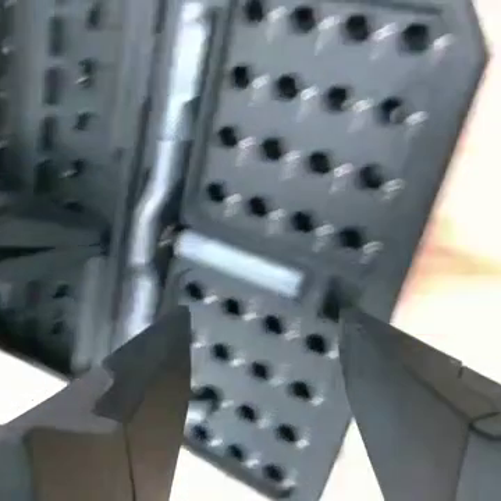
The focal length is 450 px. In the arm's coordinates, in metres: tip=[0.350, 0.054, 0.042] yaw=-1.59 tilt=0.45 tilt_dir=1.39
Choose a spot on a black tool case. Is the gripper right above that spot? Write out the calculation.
Black tool case: at (244, 123)
Going straight down, the gripper lands at: (321, 277)
Offset right in the picture ≈ -0.028 m
Offset up in the picture ≈ 0.047 m
Picture right, in the arm's axes = (cos(yaw), sin(yaw)) = (cos(-1.59), sin(-1.59)) = (-0.019, -1.000)
Picture up, in the arm's axes = (-sin(yaw), cos(yaw)) = (1.000, -0.019)
Move = offset right × picture right + offset up × picture up = -0.028 × (-0.019, -1.000) + 0.047 × (1.000, -0.019) = (0.048, 0.027) m
Target = tip + move = (0.350, 0.054) + (0.048, 0.027) = (0.398, 0.081) m
Length of the move = √(0.048² + 0.027²) = 0.055 m
Lined up (within 0.02 m)? 0.055 ≥ 0.02, so no
